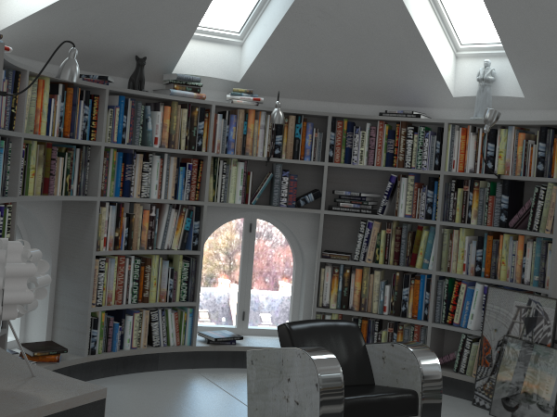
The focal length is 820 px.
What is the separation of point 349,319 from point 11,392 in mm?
4170

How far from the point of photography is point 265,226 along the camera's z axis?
33.6 metres

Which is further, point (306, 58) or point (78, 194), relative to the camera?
point (306, 58)

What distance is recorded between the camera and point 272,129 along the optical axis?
6466 mm

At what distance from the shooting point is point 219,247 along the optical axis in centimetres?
3291

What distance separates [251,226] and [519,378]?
8.01ft

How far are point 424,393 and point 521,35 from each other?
2.52 metres

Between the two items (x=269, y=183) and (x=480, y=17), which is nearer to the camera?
(x=269, y=183)

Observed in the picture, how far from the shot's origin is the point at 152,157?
241 inches

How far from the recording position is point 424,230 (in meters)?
6.39

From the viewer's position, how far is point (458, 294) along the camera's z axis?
20.3ft

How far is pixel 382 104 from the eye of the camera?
672 centimetres

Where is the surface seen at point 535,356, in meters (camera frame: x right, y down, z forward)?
(1.71, 0.98, 5.56)

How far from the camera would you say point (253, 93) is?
670 centimetres

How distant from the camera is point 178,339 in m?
6.29

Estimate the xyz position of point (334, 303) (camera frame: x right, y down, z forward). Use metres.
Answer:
(0.44, 0.75, 6.52)

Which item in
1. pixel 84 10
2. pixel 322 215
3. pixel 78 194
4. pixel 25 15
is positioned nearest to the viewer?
pixel 25 15

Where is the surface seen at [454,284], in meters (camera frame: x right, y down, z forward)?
(1.31, 0.56, 6.20)

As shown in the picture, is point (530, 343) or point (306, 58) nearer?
point (530, 343)

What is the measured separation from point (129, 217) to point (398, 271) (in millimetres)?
2099

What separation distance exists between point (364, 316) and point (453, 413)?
108 centimetres

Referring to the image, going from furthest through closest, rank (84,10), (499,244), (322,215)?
(322,215)
(499,244)
(84,10)

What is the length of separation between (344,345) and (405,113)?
2.29 meters
